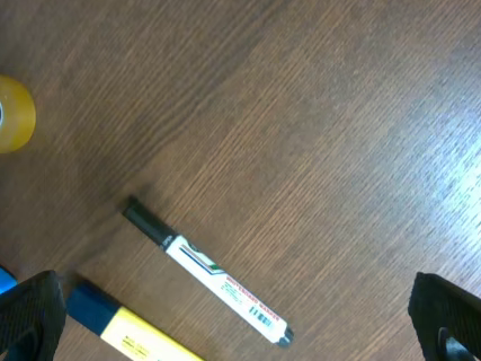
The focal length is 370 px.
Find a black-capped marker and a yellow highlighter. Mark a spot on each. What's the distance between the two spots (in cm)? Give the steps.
Black-capped marker: at (257, 314), depth ≈ 23.5 cm
Yellow highlighter: at (114, 323), depth ≈ 24.2 cm
Offset in the image plane ≈ 9.5 cm
Depth offset = 24.2 − 23.5 = 0.7 cm
Total distance = √(offset in the image plane² + depth offset²) = √(9.5² + 0.7²) = 9.5 cm
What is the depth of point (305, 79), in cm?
23.5
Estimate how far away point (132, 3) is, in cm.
24.0
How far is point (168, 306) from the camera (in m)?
0.254
